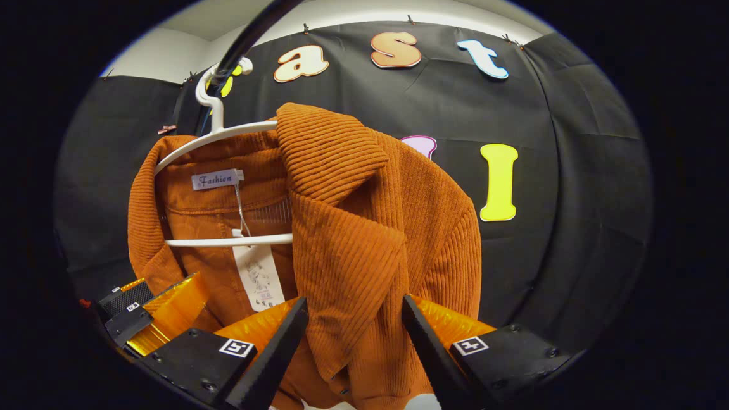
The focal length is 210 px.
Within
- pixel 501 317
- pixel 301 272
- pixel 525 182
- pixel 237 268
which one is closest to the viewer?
pixel 301 272

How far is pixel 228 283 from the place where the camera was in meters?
0.15

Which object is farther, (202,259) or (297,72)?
(297,72)

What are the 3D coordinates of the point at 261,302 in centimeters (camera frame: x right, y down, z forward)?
(-9.3, 10.1, 14.7)

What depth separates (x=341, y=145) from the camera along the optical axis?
117mm

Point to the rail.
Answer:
[263,19]

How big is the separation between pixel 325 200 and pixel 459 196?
0.320ft

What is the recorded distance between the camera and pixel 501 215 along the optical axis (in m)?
0.56

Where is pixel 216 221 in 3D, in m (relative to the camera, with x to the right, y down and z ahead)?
(-0.127, 0.016, 0.140)

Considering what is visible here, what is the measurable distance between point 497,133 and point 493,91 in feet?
0.66

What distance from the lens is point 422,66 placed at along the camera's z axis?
0.53 m

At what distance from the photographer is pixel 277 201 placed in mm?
145

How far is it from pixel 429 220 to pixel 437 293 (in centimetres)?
6.5

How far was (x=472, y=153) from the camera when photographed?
549 mm

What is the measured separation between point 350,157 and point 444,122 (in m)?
0.57

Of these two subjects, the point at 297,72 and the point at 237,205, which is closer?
the point at 237,205

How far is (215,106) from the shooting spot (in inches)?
4.24

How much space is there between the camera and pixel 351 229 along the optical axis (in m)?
0.11

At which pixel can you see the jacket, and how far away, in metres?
(358, 228), 0.114 metres
